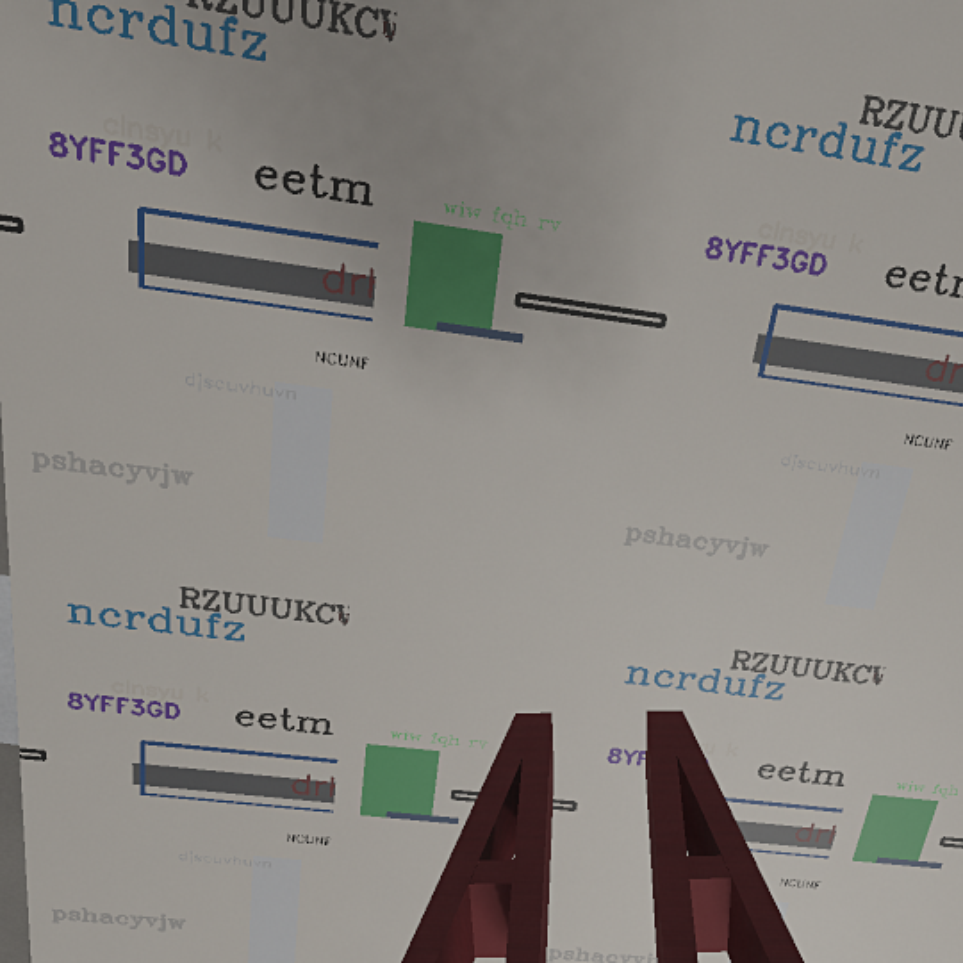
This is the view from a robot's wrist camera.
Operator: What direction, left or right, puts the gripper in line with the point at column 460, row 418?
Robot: left
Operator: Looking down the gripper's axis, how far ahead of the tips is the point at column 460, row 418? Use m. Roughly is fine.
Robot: 0.05
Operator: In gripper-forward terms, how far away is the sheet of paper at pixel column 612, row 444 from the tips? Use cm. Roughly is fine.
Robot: 5
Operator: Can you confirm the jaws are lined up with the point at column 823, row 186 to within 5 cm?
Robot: no
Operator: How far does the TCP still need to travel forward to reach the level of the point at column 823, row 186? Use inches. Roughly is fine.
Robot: 2
